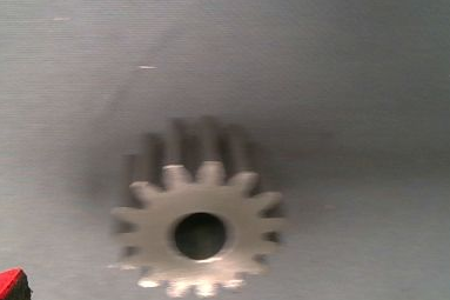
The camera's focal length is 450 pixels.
How wide is the gear from the gripper's point of view in centimeters? 3.9 centimetres
Depth reading at the gear in centimeters? 11.6 centimetres
